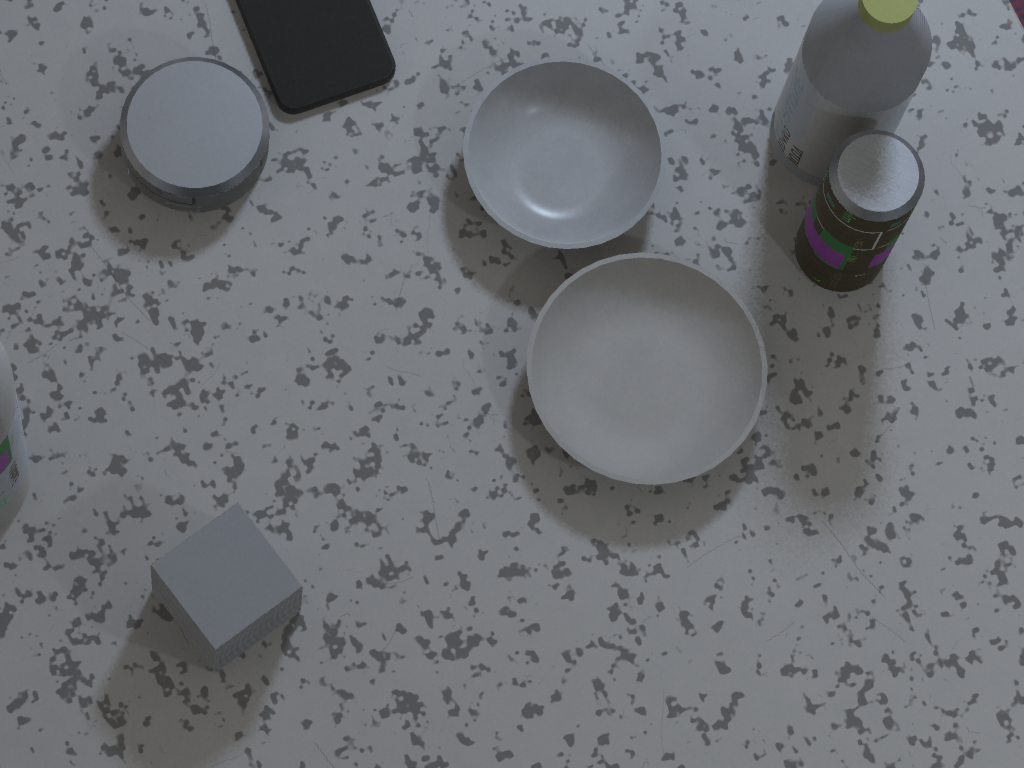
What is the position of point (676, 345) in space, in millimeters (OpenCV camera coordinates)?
(94, -22, 2118)

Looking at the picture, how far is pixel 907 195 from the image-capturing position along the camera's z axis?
2.016 metres

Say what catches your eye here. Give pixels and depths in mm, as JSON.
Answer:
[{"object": "bottle", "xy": [848, 79], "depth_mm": 2012}]

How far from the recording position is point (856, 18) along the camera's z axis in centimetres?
199.1

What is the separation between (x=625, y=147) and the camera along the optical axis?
2.145 m

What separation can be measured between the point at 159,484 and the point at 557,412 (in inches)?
8.96

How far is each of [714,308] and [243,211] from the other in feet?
0.906

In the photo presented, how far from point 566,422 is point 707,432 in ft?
0.265

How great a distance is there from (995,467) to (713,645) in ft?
0.643

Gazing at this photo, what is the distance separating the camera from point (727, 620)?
81.83 inches

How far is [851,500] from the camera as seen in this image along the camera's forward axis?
2104 mm

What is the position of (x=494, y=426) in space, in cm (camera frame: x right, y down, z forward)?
(-1.0, 2.4, 210.0)

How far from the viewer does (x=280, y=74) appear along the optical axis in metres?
2.142

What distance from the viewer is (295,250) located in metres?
2.121

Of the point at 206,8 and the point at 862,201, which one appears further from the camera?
the point at 206,8

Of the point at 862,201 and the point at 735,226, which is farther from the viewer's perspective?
the point at 735,226

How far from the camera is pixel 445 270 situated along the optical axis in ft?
6.970
